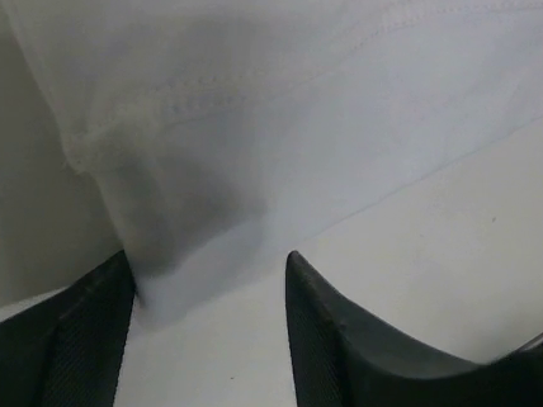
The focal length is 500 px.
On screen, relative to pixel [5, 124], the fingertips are lower.
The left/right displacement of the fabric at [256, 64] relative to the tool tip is 14 mm to the right.
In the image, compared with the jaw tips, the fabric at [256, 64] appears higher.
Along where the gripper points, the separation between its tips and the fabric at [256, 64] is 37 mm.
